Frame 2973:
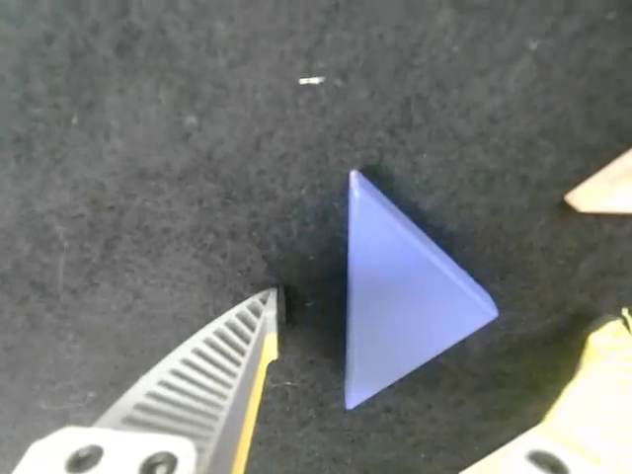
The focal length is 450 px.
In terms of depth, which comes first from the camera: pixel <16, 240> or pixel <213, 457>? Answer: Pixel <213, 457>.
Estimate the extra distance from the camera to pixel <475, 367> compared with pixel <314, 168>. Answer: 25 mm.
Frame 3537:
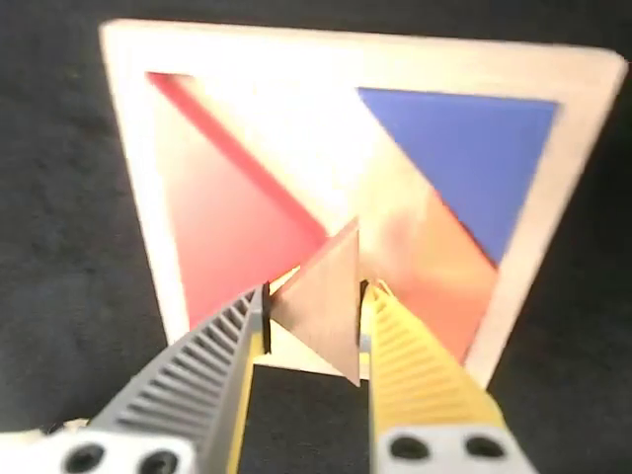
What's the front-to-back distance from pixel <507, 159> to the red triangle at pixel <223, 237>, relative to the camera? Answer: 28 mm.
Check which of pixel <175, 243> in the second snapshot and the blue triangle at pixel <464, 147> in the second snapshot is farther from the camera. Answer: Pixel <175, 243> in the second snapshot.
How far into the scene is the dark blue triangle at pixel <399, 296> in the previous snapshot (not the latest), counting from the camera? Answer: 107 mm.
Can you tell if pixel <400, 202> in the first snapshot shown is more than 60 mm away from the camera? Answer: Yes.
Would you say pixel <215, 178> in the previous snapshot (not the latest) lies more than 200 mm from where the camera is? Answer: No.
